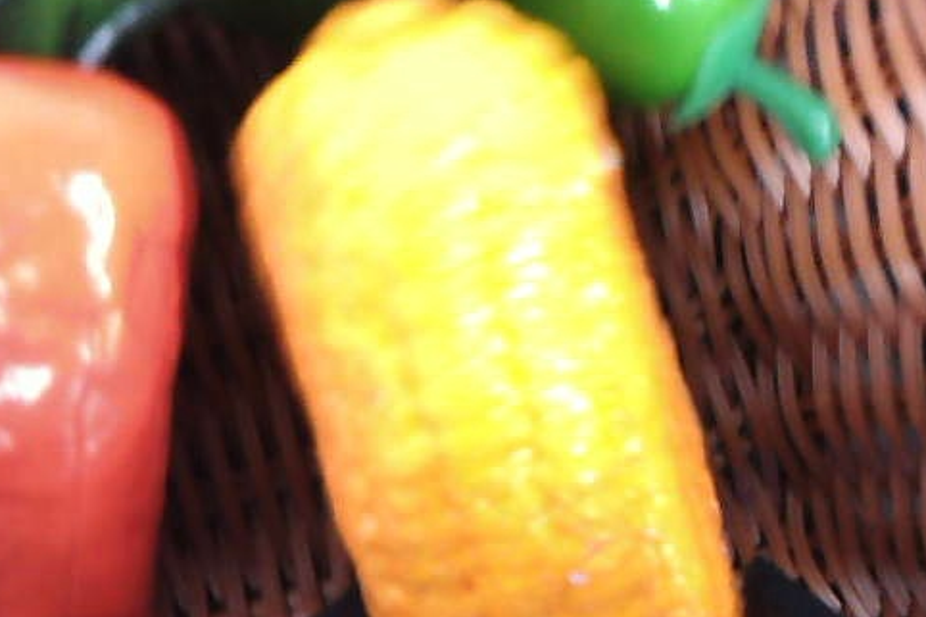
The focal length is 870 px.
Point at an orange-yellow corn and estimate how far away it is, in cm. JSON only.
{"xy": [523, 452], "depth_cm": 8.7}
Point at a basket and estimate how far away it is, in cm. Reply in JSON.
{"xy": [909, 394], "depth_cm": 11.9}
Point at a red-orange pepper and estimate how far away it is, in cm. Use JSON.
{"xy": [45, 394], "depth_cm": 9.8}
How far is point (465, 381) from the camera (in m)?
0.086
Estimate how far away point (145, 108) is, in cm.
9.8
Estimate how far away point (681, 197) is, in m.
0.140
